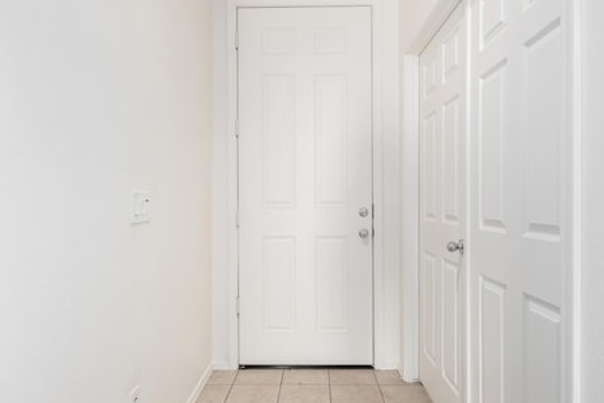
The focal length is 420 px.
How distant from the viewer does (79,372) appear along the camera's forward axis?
113 cm

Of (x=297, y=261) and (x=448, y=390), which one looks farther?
(x=297, y=261)

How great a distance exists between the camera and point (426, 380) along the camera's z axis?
227 centimetres

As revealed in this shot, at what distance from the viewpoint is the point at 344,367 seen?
2649 mm

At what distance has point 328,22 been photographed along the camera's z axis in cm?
268

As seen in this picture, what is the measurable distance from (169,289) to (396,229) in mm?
1431

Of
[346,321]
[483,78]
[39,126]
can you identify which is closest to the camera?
[39,126]

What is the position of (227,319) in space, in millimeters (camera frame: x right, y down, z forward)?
(-476, 751, 2655)

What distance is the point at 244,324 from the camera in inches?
105

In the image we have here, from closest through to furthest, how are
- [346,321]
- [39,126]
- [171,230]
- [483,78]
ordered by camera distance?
[39,126] → [483,78] → [171,230] → [346,321]

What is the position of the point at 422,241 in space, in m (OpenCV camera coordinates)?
(0.67, 0.22, 2.31)

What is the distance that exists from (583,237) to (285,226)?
1911mm

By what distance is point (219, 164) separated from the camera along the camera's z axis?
2.66m

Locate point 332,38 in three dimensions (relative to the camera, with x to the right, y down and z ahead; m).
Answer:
(0.19, -1.05, 2.68)

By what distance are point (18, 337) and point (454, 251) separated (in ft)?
5.10

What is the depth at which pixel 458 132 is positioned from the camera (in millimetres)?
1738

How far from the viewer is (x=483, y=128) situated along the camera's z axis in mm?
1495

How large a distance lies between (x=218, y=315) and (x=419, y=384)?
1.28m

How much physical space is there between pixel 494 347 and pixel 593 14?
1.05m

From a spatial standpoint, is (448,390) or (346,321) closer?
(448,390)

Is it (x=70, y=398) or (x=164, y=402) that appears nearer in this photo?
(x=70, y=398)

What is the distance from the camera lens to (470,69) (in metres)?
1.61

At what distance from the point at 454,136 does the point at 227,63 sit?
155 cm
